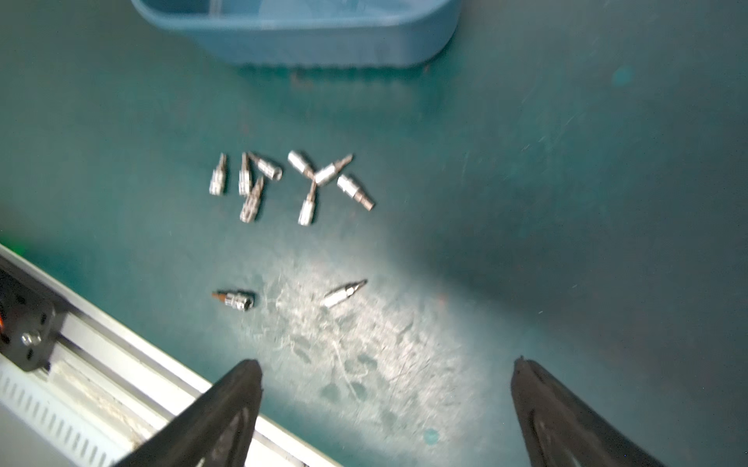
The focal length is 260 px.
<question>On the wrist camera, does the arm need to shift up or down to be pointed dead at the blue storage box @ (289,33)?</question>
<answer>up</answer>
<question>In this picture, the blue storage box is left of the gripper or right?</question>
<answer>left</answer>
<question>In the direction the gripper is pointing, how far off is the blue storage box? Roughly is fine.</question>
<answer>0.15m</answer>
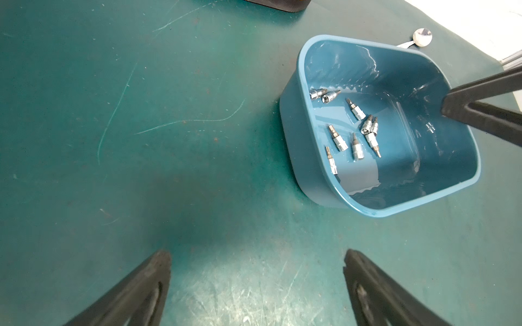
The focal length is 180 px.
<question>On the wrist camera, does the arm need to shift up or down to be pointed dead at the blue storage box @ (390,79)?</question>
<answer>up</answer>
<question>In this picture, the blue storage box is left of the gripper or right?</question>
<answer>right</answer>
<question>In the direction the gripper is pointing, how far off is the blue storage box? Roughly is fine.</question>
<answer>0.22m</answer>
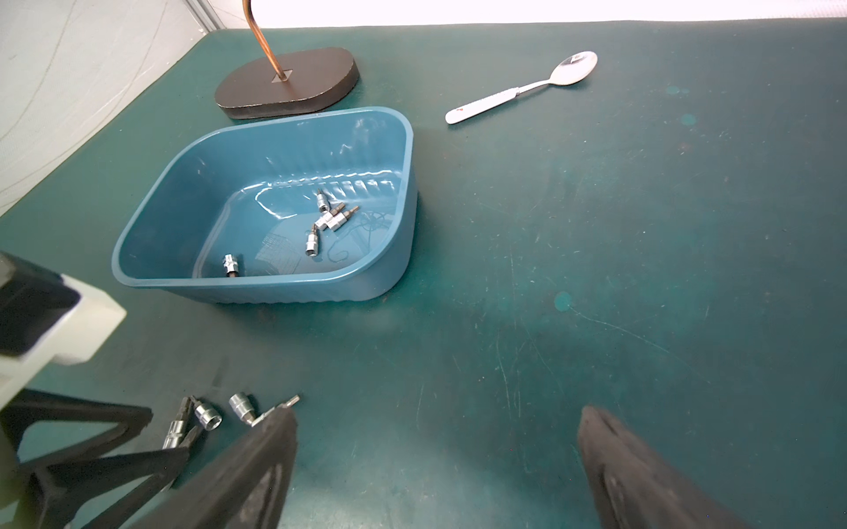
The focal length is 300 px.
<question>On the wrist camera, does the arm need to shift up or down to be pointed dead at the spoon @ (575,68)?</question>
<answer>up</answer>
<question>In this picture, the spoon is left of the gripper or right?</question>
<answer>right</answer>
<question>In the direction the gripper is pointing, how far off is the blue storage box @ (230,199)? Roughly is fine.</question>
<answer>0.27m</answer>
